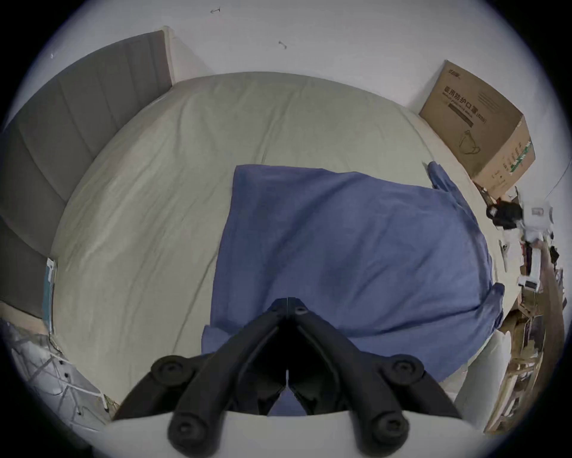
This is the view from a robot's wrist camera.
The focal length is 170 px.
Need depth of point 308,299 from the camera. 6.7 in
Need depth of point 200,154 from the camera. 10.2 in
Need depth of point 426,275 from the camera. 7.7 in
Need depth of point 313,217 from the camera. 8.5 in
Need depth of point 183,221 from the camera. 7.8 in
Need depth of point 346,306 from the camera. 6.7 in
